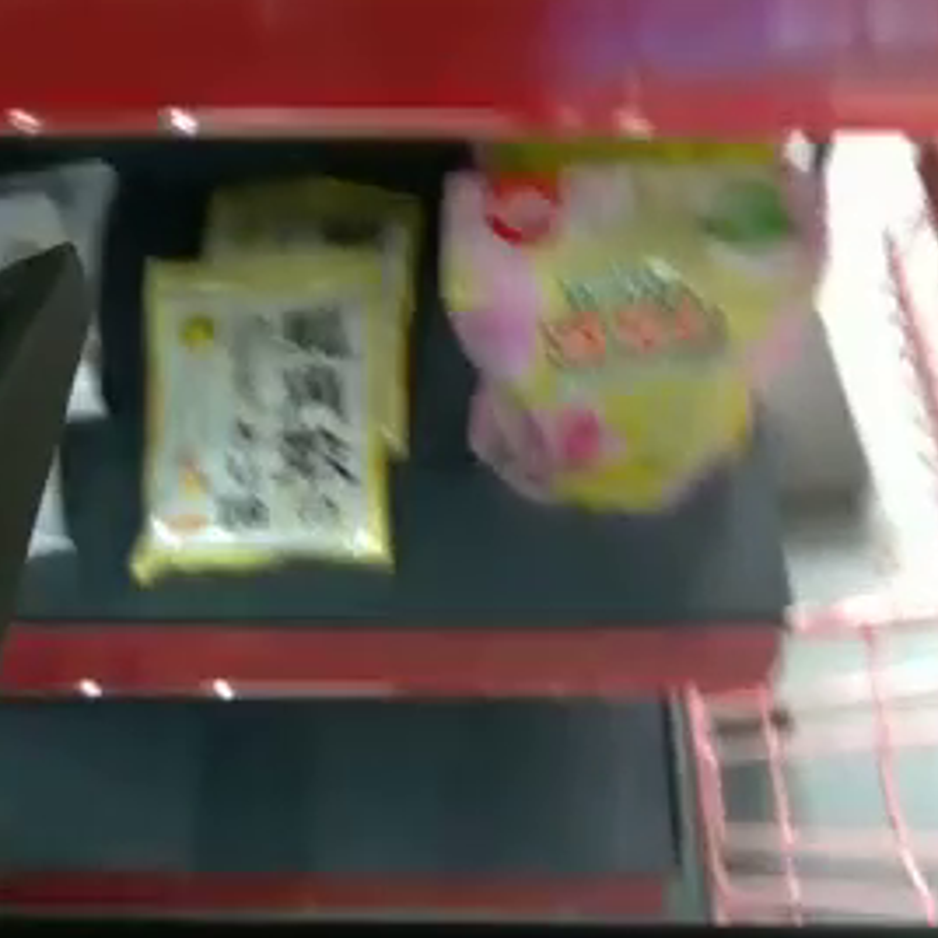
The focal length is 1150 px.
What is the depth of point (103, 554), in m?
0.597
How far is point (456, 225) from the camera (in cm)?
50.9
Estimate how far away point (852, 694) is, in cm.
102.3
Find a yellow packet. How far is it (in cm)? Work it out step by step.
Location: (264, 467)
Edges: (149, 418), (373, 410)
Span in pixels = √((373 - 149)² + (418 - 410)²) = 224 px
Actual span ≈ 12.1 cm
Distance = focal length × actual span / span in pixels = 1150 × 12.1 / 224 = 62.1 cm
